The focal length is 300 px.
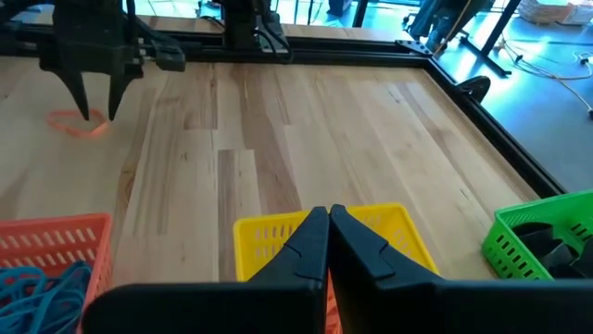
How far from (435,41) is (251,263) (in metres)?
3.086

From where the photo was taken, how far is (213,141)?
380 millimetres

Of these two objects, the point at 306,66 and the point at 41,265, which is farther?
the point at 306,66

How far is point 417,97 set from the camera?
1.725ft

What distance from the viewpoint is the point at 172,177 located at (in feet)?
1.088

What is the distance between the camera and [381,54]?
1.940 ft

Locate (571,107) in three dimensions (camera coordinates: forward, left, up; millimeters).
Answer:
(2392, -2159, 484)

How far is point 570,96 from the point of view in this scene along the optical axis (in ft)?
8.256

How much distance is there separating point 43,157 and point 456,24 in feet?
10.004

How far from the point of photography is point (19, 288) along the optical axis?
8.31 inches

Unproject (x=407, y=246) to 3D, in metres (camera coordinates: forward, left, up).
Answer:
(0.261, -0.091, -0.068)

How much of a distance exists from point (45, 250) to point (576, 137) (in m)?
2.842

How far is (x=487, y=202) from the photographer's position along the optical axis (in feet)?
1.222

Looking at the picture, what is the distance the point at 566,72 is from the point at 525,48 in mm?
490

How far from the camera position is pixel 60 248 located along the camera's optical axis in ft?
0.763

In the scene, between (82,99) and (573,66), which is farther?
(573,66)

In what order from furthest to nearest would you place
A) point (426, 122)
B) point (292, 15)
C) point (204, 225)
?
point (292, 15) → point (426, 122) → point (204, 225)

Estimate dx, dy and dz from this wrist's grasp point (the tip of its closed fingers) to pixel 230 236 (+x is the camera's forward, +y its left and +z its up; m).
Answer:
(0.184, 0.080, -0.048)

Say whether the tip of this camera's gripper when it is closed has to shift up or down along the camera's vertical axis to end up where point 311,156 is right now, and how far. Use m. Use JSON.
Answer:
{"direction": "up", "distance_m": 0.033}

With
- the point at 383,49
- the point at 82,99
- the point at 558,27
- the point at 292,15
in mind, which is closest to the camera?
the point at 82,99

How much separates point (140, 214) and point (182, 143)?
0.108 m

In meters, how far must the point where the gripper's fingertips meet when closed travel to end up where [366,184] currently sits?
0.266

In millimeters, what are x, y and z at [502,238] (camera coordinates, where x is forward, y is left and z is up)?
(288, -194, -69)

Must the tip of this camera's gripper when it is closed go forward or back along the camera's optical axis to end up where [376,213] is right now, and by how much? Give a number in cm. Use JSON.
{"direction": "forward", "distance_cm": 16.3}

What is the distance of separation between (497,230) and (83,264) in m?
0.369

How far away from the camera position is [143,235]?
280mm

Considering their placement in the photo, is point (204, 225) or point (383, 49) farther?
point (383, 49)
